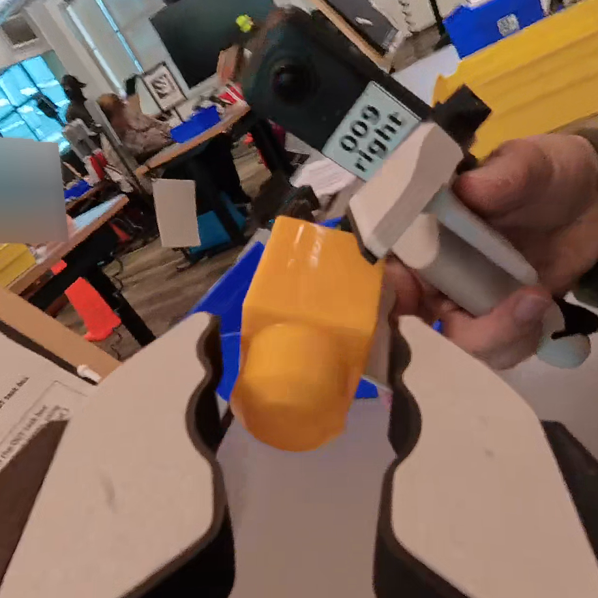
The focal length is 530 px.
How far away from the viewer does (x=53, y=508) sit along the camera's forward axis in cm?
7.2

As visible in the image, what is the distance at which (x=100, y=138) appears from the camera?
4.226 m

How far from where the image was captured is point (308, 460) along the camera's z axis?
0.455 meters

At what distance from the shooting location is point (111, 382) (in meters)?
0.100

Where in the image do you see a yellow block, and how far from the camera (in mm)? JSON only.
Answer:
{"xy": [309, 314], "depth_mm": 124}

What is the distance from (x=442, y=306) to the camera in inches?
9.22

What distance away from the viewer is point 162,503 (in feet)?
0.239
